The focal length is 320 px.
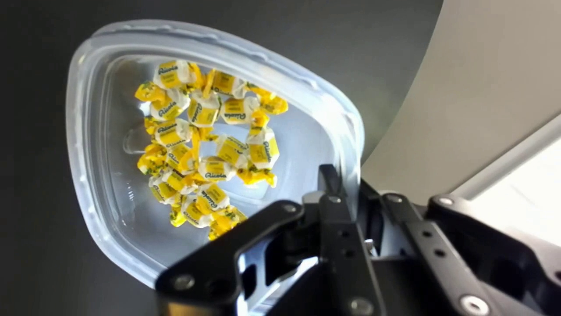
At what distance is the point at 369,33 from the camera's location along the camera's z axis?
342 mm

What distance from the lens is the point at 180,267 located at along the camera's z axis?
0.09 m

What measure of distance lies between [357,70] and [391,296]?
318 millimetres

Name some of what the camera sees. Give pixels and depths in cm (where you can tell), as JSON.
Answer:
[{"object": "clear plastic bowl", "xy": [302, 145]}, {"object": "candies", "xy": [231, 150], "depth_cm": 21.2}]

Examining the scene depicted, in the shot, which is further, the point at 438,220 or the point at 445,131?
the point at 445,131

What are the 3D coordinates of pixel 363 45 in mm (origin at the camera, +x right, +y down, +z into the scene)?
(88, -123, 348)

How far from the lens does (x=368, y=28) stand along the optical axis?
339mm

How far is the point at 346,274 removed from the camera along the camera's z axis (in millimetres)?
78

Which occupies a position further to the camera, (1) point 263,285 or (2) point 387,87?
(2) point 387,87

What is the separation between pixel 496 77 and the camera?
68.1 centimetres

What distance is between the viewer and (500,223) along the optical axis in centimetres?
11.0

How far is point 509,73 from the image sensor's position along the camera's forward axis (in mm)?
677

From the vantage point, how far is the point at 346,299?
2.77 inches

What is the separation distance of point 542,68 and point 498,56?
0.12 m

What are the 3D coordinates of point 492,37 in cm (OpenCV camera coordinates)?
(40.2, -23.3, 61.4)

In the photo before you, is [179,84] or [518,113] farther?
[518,113]

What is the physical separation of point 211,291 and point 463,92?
30.18 inches
